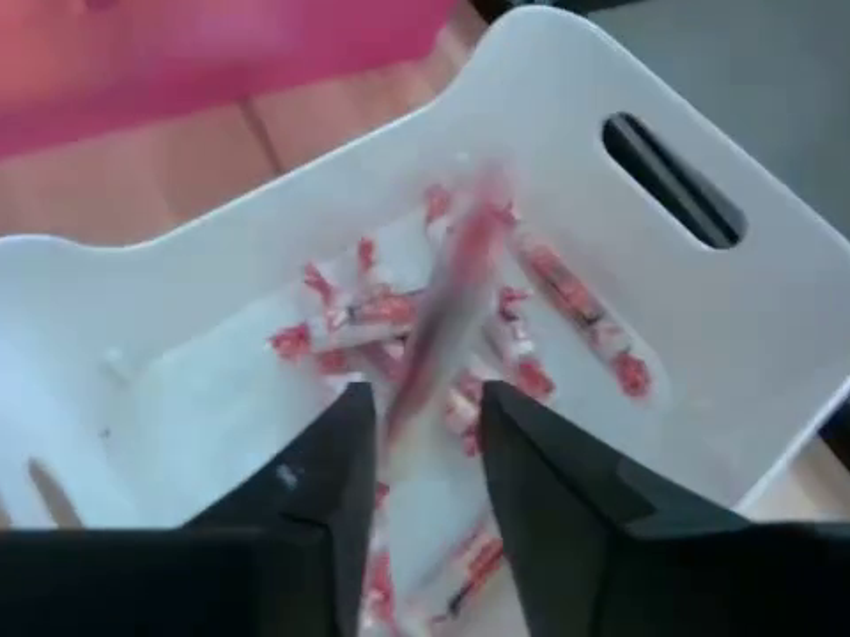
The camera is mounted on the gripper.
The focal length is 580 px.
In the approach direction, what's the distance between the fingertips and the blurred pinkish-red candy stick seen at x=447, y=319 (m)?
0.10 meters.
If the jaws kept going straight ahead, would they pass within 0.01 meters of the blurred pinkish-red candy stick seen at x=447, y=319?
No.
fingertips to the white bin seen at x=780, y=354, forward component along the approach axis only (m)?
0.05 meters.
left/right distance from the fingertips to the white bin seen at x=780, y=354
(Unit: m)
Right: 0.10 meters.
